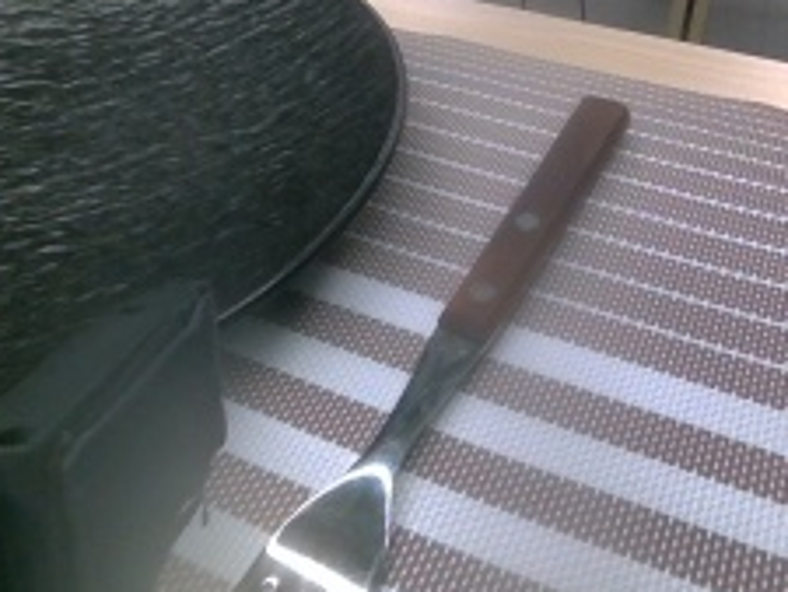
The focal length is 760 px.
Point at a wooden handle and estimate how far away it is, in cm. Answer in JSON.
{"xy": [488, 296], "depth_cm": 17.8}
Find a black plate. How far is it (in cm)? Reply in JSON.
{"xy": [89, 120], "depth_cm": 22.4}
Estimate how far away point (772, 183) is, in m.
0.217
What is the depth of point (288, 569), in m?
0.142
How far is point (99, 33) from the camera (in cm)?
25.3
